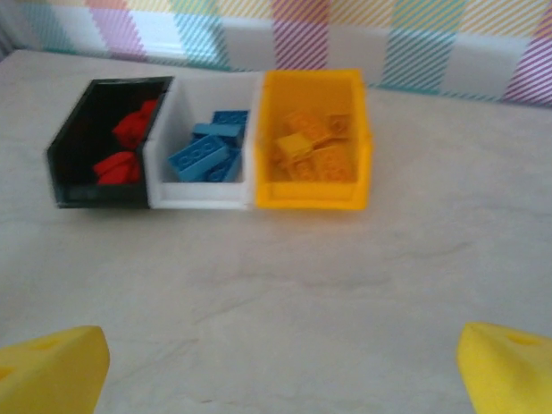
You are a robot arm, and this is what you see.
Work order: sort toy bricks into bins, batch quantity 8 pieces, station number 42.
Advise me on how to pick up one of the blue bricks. Grip a single brick gently by its opposite sides and lift it straight up, clear of the bin's walls.
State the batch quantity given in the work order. The batch quantity is 8 pieces.
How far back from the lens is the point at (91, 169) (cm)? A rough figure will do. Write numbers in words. Forty-six centimetres.
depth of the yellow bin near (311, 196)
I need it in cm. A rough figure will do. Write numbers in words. Thirty-eight centimetres.
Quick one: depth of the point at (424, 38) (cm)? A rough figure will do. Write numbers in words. Forty-nine centimetres.
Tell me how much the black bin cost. Can't tell from the photo.
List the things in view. Black, white and yellow bins, red, blue and yellow-orange toy bricks, a pale surface, a patterned cloth-like backdrop, yellow gripper fingers.
